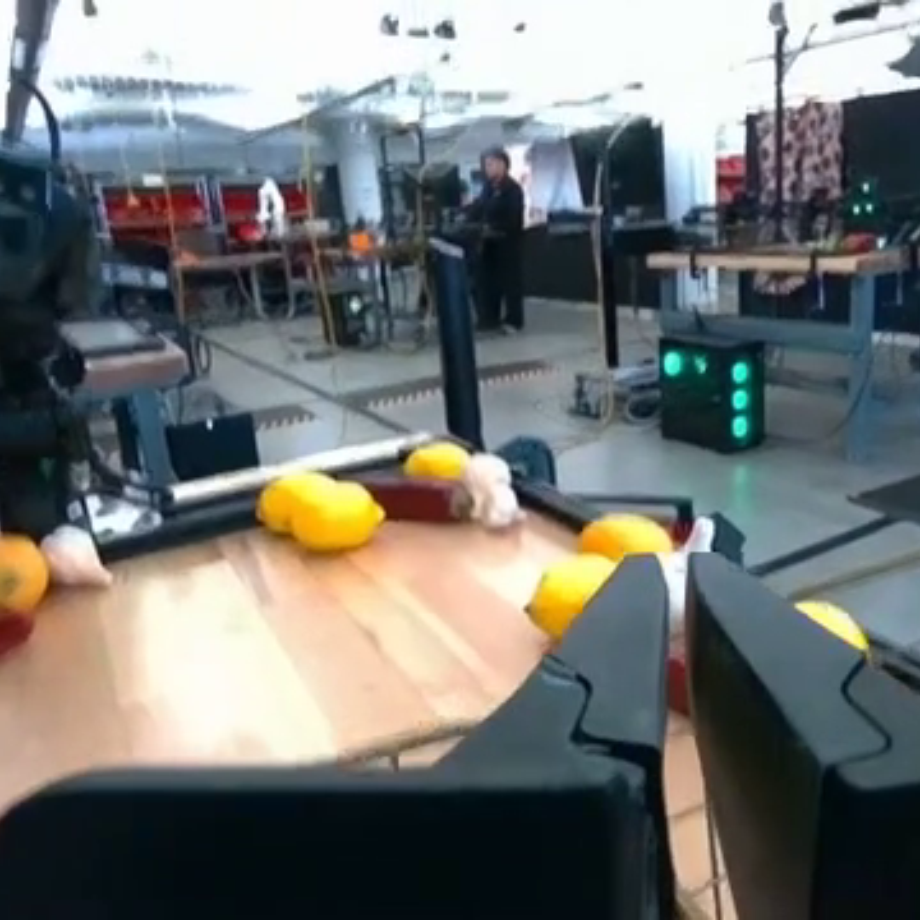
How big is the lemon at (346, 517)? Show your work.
True span ≈ 7.2 cm
Edge pixels: (292, 517), (384, 517)
Apparent span = 384 − 292 = 92 px
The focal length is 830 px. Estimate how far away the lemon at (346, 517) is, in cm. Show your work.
Depth = focal length × true span / apparent span = 830 × 7.2 / 92 = 65.0 cm
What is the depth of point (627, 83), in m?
5.260
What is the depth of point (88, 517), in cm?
68.3
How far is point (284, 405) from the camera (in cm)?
437.1
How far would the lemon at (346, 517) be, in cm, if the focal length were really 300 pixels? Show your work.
Depth = focal length × true span / apparent span = 300 × 7.2 / 92 = 23.5 cm
